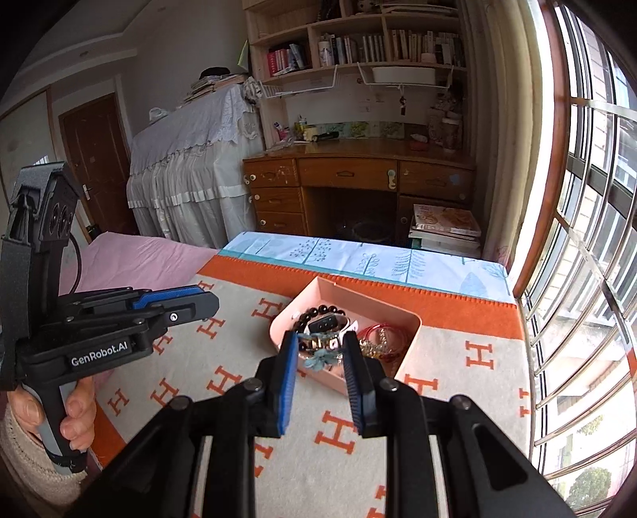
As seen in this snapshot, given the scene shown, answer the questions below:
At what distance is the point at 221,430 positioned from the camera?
55 millimetres

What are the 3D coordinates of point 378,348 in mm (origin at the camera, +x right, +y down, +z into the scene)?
(78, 98, 305)

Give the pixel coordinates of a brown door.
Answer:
(96, 159)

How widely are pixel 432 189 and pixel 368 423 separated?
1.059m

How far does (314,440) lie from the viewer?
0.231m

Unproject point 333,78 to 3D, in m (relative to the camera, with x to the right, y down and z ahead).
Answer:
(0.079, -1.158, 1.092)

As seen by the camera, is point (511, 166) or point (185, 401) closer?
point (185, 401)

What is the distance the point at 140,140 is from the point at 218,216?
1362mm

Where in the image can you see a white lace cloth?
(191, 159)

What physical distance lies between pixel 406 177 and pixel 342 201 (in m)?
0.563

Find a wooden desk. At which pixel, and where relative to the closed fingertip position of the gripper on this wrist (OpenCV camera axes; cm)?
(358, 179), offset (17.7, -46.5, 90.8)

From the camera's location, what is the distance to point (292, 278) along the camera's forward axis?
0.460 meters

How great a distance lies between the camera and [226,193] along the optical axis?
128.1 cm

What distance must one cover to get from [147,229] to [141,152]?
74.0 cm

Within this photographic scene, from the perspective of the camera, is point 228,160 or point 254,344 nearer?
point 254,344

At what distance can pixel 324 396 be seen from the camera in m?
0.275

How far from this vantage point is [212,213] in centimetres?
142.3

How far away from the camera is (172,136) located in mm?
1336

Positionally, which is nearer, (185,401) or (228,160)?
(185,401)

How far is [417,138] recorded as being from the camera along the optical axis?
1159 mm
